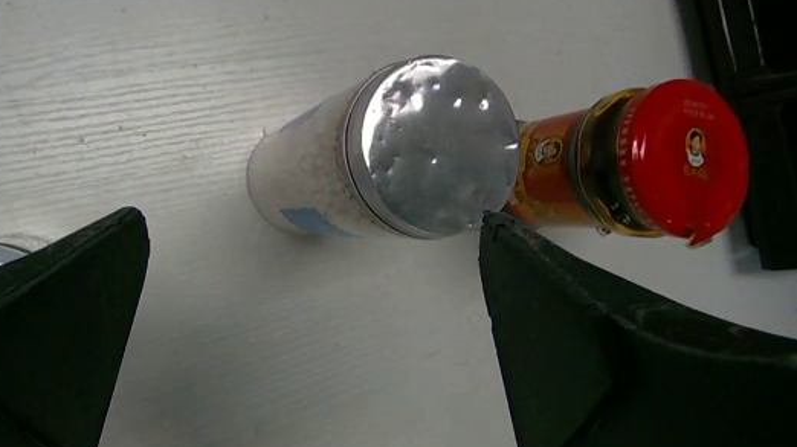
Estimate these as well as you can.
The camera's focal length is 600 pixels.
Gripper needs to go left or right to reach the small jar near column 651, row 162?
right
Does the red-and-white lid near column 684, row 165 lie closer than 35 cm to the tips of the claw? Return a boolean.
true
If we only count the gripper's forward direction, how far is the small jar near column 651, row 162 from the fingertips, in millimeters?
66
